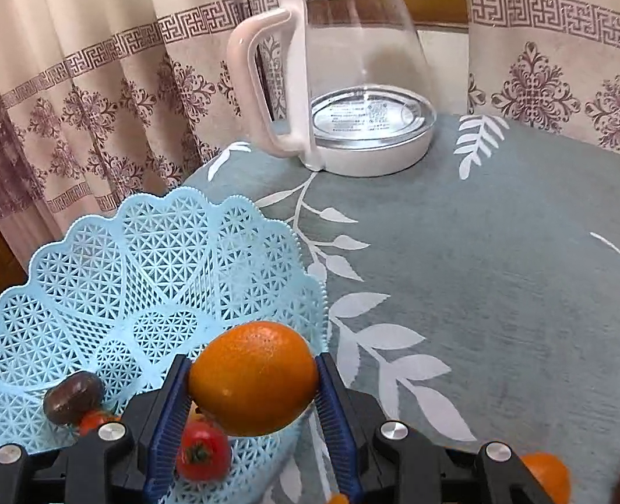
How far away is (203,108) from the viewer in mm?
563

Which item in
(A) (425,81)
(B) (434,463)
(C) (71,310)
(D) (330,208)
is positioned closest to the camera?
(B) (434,463)

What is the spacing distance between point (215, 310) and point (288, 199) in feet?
0.413

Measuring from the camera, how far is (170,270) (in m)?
0.233

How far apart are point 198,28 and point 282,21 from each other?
31.1 cm

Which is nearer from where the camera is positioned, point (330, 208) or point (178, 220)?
point (178, 220)

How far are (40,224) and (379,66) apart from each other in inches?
54.24

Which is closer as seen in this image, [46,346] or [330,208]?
[46,346]

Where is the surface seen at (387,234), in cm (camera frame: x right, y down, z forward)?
(5.7, -1.3, 26.0)

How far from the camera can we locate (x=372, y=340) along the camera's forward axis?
0.652ft

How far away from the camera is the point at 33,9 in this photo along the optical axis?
51.4 cm

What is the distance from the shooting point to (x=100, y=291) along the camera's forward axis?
22.2 centimetres

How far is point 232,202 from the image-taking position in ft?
0.693

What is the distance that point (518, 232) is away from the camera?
243 mm

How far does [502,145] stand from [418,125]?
0.335ft

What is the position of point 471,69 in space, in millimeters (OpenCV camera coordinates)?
(210, -227, 376)

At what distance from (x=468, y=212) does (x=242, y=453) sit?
235 mm

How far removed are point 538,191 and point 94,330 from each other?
37.7 centimetres

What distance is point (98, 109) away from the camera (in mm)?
589

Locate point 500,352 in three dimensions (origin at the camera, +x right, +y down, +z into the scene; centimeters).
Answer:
(11.1, 5.4, 17.9)

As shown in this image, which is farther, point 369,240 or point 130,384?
point 369,240

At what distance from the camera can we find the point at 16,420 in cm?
13.9

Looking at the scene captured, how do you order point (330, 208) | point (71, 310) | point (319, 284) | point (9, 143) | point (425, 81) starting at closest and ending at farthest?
point (319, 284) < point (71, 310) < point (330, 208) < point (425, 81) < point (9, 143)
